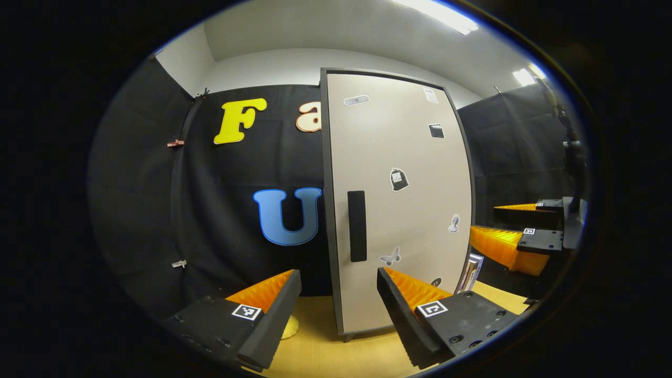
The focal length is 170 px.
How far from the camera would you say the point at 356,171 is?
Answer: approximately 31.6 centimetres
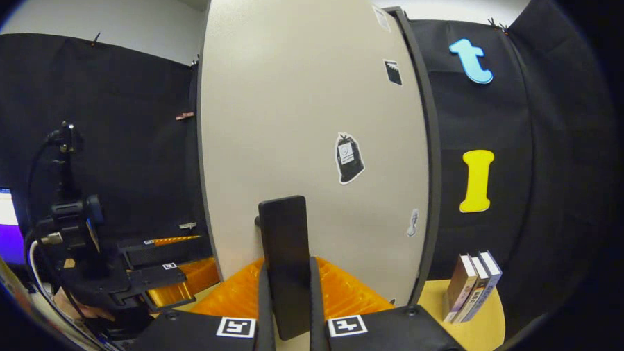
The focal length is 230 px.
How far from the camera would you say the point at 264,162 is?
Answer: approximately 14.9 centimetres
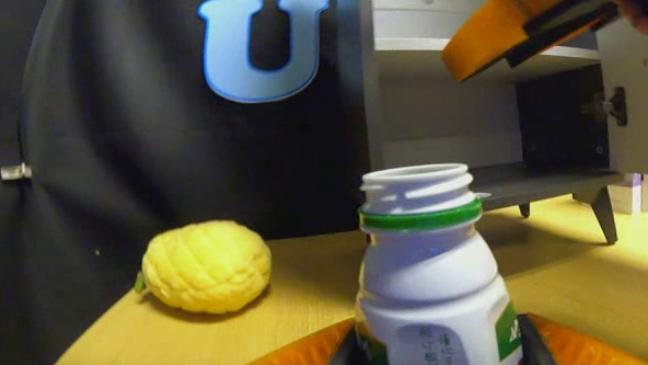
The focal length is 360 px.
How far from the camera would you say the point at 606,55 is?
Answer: approximately 33.7 centimetres
